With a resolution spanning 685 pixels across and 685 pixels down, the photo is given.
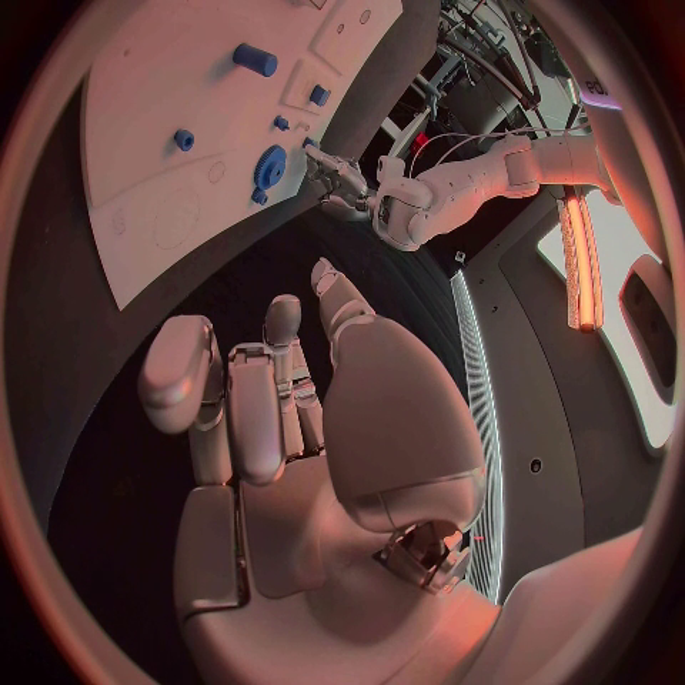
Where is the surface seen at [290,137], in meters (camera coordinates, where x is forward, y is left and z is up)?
(0.227, 0.072, 0.252)

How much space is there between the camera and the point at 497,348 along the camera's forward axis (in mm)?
1433

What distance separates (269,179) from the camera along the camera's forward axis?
0.764 feet

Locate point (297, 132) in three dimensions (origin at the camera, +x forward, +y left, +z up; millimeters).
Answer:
(230, 62, 265)

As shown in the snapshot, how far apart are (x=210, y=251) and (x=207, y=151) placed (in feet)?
0.51

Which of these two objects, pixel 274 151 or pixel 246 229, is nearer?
pixel 274 151

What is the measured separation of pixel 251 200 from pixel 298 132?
4.62 inches

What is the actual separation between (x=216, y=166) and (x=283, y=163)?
115mm

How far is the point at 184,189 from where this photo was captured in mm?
133

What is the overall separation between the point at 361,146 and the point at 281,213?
385mm

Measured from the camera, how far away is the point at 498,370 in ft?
4.33

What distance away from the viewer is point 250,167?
204 mm

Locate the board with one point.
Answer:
(171, 100)

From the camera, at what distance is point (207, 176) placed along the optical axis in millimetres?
151

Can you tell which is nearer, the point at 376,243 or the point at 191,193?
the point at 191,193

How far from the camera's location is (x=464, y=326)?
6.329ft

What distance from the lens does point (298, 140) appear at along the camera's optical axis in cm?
25.1

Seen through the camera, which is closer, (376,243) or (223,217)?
(223,217)
